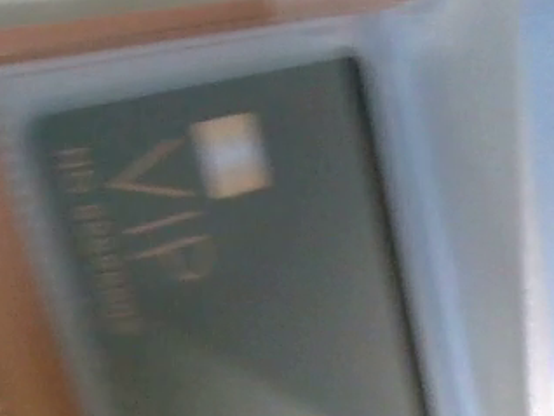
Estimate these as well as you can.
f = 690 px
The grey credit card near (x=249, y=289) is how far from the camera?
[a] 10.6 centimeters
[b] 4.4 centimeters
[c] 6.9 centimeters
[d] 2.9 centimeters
a
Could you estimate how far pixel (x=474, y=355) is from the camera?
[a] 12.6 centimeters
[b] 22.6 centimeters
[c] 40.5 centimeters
a
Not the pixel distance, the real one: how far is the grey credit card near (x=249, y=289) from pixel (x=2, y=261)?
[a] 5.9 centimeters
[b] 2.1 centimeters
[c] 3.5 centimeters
c
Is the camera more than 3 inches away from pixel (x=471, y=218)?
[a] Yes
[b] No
a
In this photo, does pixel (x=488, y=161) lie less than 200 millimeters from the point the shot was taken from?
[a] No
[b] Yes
b
